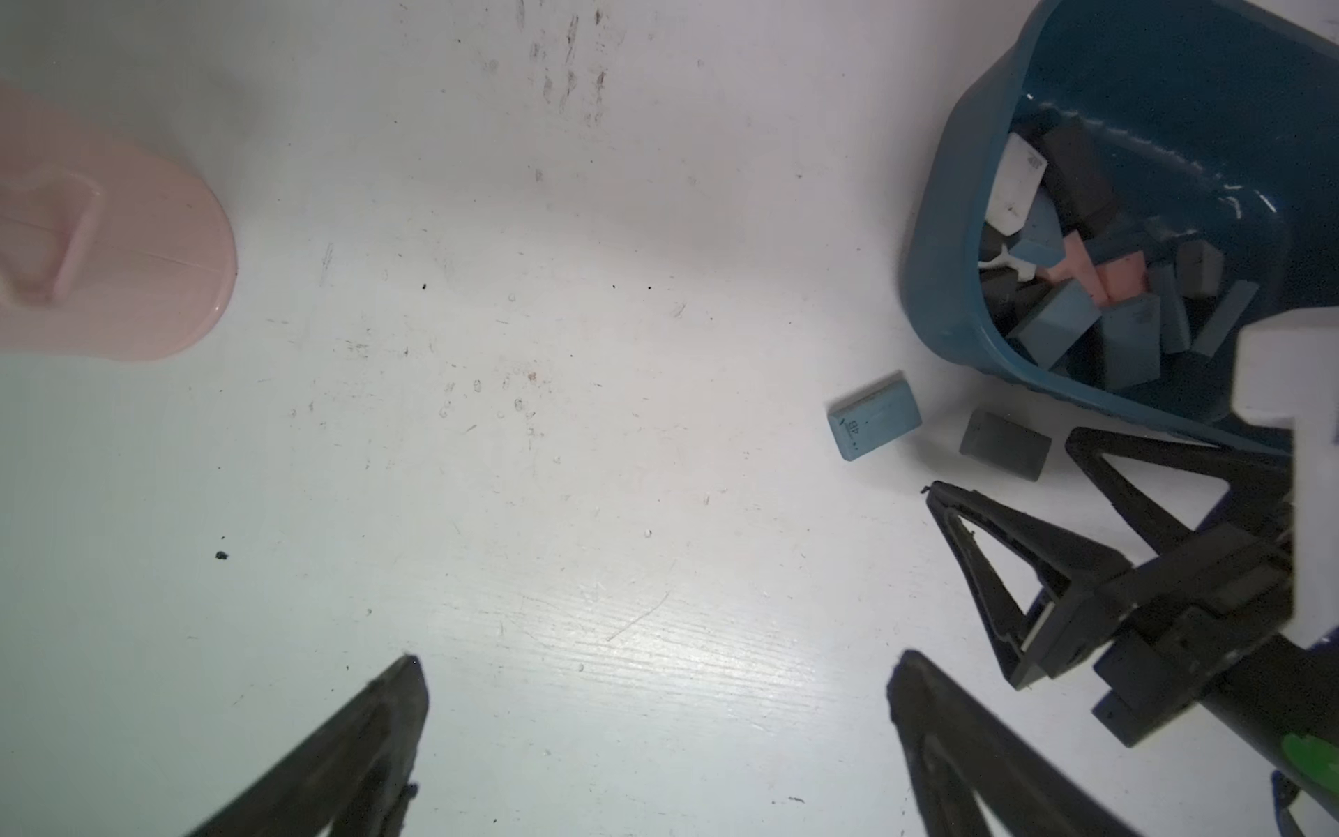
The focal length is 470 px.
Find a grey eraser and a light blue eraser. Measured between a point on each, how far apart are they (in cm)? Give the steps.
Grey eraser: at (1001, 443), depth ≈ 25.9 cm
Light blue eraser: at (1164, 283), depth ≈ 25.0 cm
Offset in the image plane ≈ 11.4 cm
Depth offset = 25.9 - 25.0 = 0.9 cm
Distance = √(offset in the image plane² + depth offset²) = √(11.4² + 0.9²) = 11.4 cm
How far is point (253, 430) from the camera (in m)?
0.23
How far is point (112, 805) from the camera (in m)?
0.23
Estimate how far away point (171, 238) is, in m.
0.19
